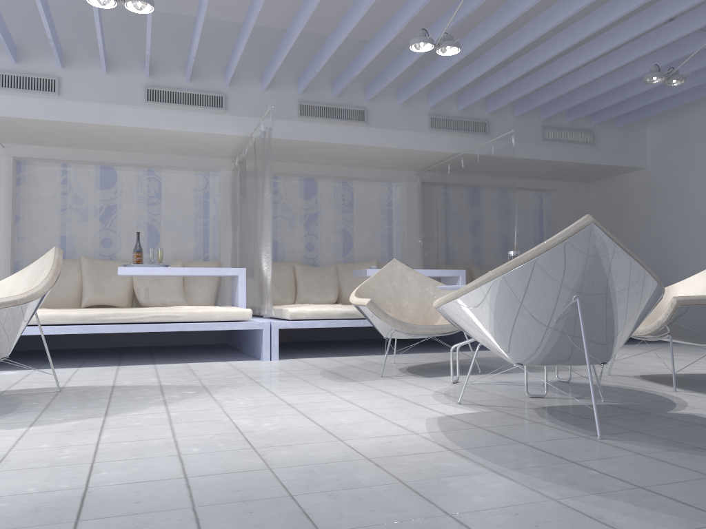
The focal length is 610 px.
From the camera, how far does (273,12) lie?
5.56m

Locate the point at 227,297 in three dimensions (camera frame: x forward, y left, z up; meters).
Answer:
(6.57, 1.35, -0.35)

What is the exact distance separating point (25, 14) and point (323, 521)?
540cm

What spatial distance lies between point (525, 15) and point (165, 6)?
3.28 meters

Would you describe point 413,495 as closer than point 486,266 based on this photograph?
Yes

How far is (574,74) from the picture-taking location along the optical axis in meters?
5.81

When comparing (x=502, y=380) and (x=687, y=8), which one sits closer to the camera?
(x=502, y=380)

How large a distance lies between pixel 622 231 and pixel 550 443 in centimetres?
641

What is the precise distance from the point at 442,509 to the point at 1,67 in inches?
209

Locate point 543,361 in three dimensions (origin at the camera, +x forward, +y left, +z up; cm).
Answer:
(235, -73, -37)

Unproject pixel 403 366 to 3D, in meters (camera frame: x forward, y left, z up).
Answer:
(4.20, -0.35, -0.70)

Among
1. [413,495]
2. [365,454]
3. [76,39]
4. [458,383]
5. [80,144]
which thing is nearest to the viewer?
[413,495]

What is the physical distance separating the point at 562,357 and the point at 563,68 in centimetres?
388

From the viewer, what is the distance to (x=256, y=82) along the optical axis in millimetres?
5784

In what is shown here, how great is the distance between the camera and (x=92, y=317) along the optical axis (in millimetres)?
4281

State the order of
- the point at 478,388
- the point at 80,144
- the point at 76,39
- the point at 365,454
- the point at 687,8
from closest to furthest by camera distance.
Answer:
the point at 365,454 < the point at 478,388 < the point at 687,8 < the point at 76,39 < the point at 80,144

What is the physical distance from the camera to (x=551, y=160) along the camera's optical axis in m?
6.87

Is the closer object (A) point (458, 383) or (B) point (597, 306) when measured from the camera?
(B) point (597, 306)

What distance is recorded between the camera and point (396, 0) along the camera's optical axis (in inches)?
211

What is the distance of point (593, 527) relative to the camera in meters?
1.25

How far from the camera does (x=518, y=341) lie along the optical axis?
2.32 meters

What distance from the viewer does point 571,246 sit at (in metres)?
2.11

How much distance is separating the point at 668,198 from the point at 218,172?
513 cm
